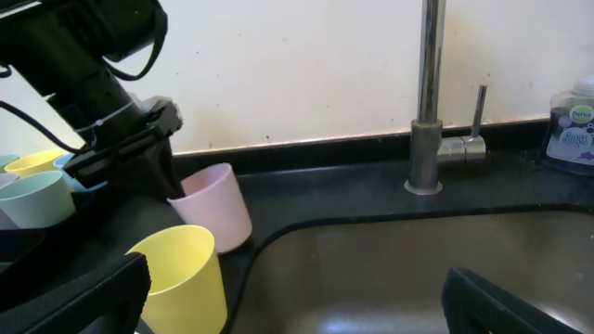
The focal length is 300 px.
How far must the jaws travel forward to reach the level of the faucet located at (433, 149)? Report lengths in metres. 0.27 metres
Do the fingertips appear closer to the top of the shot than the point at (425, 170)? no
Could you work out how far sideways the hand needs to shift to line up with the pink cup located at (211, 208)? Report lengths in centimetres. left: 10 centimetres
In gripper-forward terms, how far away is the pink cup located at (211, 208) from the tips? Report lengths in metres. 0.16 metres
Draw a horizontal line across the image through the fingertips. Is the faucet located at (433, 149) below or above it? above
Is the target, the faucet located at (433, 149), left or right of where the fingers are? right
